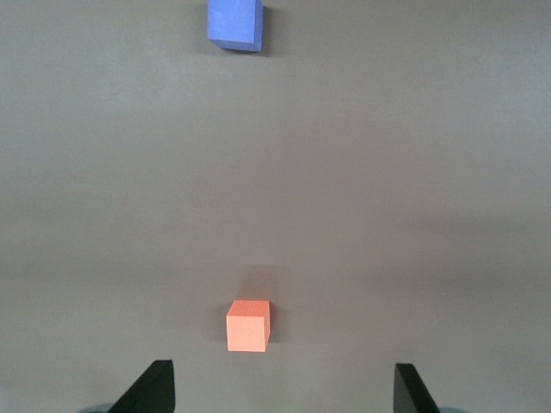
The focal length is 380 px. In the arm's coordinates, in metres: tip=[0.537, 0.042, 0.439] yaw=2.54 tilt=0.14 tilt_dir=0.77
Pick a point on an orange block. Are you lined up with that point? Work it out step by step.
Orange block: at (248, 323)
Spot straight below the gripper: (310, 200)
Error right in the picture ≈ -0.098 m
Error up in the picture ≈ -0.184 m
Picture right, in the arm's axes = (cos(yaw), sin(yaw)) = (cos(2.54), sin(2.54)) = (-0.824, 0.566)
Picture up, in the arm's axes = (-sin(yaw), cos(yaw)) = (-0.566, -0.824)
Move = error right × picture right + error up × picture up = -0.098 × (-0.824, 0.566) + (-0.184) × (-0.566, -0.824) = (0.185, 0.096) m
Target = tip + move = (0.537, 0.042) + (0.185, 0.096) = (0.722, 0.138) m
Distance to move = √(0.185² + 0.096²) = 0.208 m
Lined up (within 0.02 m)? 0.208 ≥ 0.02, so no
